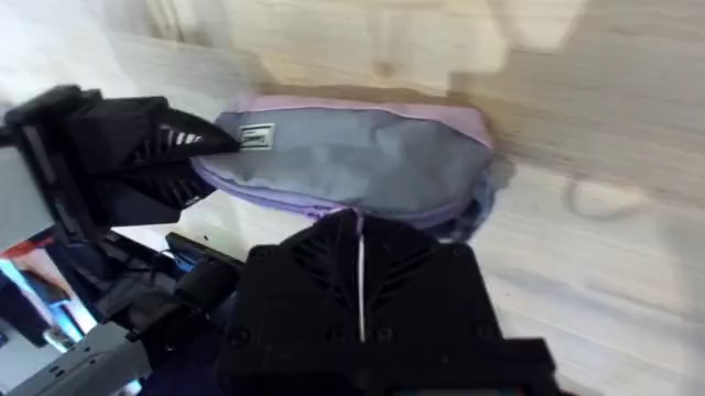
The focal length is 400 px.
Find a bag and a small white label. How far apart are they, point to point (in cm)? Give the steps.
Bag: pixel (386, 158), depth ≈ 23.1 cm
Small white label: pixel (256, 133), depth ≈ 29.3 cm
Offset across the image ≈ 9.3 cm
Depth offset = 29.3 − 23.1 = 6.2 cm
Total distance = √(offset across the image² + depth offset²) = √(9.3² + 6.2²) = 11.2 cm
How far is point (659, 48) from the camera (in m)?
0.20
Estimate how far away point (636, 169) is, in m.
0.24
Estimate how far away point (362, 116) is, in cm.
25.8
